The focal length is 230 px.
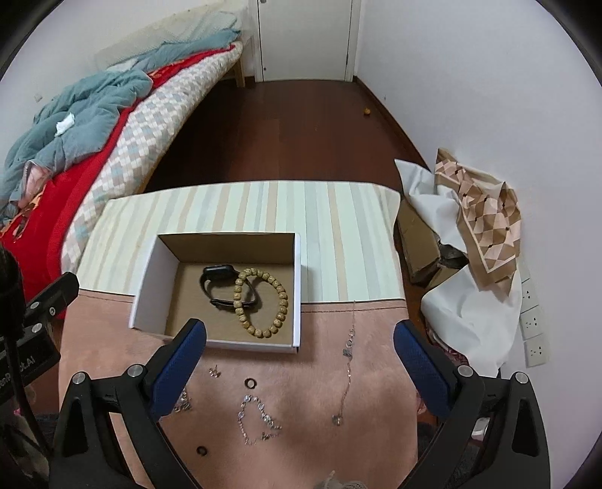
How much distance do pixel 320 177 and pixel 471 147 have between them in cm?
69.6

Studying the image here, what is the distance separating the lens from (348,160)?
1113 millimetres

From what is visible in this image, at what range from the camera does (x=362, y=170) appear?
1.074 m

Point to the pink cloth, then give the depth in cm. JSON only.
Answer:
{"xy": [112, 320], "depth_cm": 26.1}

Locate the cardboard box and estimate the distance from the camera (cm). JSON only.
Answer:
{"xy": [147, 293], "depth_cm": 22.7}

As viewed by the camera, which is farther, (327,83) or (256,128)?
(327,83)

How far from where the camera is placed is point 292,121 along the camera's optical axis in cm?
131.2

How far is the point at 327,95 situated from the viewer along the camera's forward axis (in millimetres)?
1561

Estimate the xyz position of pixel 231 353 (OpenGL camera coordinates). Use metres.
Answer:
(-0.081, -0.117, -0.252)

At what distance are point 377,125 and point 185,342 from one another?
163.9 centimetres

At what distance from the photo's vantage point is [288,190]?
0.378 meters

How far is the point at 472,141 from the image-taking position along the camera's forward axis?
0.624 metres

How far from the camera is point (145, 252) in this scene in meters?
0.319

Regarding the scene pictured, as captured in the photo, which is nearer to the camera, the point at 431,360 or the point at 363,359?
the point at 431,360

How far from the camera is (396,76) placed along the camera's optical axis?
41.46 inches

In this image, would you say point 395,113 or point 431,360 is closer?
point 431,360

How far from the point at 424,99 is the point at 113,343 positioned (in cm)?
144.4

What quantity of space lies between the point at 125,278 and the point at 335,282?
1.073ft

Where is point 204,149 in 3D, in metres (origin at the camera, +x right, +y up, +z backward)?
(-0.553, 0.621, -1.172)
